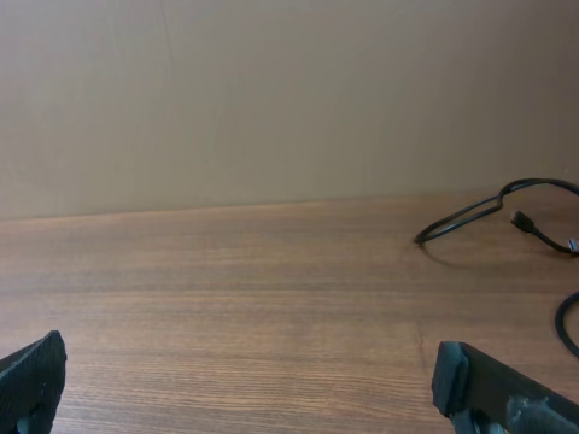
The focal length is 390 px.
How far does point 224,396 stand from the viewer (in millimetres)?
309

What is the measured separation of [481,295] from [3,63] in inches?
28.74

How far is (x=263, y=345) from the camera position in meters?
0.357

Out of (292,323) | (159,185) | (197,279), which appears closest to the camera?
(292,323)

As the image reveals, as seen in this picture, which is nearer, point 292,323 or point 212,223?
point 292,323

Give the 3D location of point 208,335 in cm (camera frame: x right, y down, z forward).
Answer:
(-7.9, 11.5, 37.3)

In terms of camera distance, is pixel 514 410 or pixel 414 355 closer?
pixel 514 410

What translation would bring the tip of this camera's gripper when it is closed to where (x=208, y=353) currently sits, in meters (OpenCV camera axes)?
(-0.066, 0.090, 0.257)

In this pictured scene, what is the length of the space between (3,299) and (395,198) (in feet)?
1.824

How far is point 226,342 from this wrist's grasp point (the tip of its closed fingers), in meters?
0.286

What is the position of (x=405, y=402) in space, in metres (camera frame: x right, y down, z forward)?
(0.085, 0.136, 0.294)

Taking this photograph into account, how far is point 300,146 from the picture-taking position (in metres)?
0.601

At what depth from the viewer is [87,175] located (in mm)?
645

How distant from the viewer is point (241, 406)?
299 mm

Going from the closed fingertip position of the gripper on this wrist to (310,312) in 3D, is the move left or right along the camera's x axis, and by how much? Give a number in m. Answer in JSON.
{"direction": "right", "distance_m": 0.029}

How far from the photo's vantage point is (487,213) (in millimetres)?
539

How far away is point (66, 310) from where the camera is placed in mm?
428

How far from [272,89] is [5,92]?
17.09 inches

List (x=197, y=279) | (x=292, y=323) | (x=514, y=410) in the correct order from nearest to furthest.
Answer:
(x=514, y=410) < (x=292, y=323) < (x=197, y=279)

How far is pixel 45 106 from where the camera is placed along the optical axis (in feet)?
1.957

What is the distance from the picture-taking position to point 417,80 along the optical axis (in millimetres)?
549

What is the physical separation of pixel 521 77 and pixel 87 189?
684 millimetres

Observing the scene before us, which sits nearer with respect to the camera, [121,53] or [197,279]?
[197,279]

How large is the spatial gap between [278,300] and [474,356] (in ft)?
1.101

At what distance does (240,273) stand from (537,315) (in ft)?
0.974

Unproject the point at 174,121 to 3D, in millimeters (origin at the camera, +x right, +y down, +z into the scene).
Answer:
(-180, -149, 595)

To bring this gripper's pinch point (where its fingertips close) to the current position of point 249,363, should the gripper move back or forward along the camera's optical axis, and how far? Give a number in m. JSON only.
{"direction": "forward", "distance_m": 0.244}
